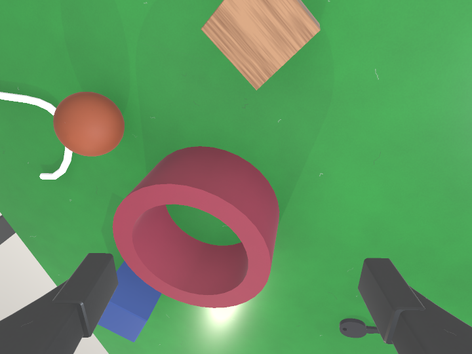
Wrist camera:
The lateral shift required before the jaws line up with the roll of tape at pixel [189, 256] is 39 mm left.
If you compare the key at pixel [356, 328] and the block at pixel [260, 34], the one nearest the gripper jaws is the block.
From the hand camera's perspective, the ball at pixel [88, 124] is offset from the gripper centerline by 37 mm up.
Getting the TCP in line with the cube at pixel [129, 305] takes 91 mm left and 120 mm down.
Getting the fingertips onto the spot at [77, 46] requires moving 100 mm left, 78 mm up and 110 mm forward.
